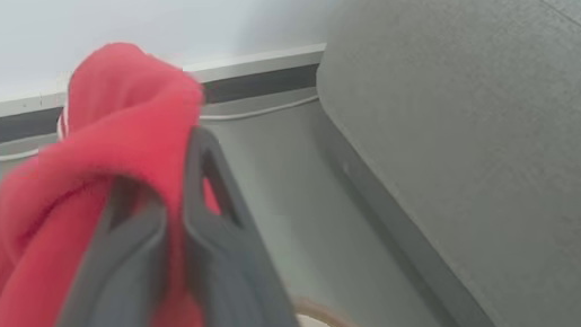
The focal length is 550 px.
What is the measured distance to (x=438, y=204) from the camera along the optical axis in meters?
0.518

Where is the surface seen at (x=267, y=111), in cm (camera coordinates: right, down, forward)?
(-3.1, -7.5, 78.6)

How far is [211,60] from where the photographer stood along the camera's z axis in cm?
71.8

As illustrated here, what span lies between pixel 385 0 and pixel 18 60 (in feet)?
1.292

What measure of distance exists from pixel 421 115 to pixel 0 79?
44.8 centimetres

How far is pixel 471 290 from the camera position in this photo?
50.6 cm

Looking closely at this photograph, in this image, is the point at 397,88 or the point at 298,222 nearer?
the point at 397,88

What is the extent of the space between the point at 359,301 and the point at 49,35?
442 mm

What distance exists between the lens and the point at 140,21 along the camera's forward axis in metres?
0.609

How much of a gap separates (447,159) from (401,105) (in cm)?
6.7

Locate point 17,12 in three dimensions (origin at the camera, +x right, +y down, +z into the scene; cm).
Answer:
(-28.1, -15.6, 52.1)

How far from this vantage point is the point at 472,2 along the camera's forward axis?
45.7 cm

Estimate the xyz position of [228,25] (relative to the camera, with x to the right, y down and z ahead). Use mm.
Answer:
(-76, -176, 683)

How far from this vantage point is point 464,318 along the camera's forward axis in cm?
54.7

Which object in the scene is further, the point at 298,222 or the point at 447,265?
the point at 298,222

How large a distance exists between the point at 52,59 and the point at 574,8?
500 mm

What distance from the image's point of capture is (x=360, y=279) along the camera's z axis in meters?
0.638

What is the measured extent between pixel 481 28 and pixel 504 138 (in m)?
0.087

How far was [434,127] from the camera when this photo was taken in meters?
0.502

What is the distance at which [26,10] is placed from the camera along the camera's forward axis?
1.720ft
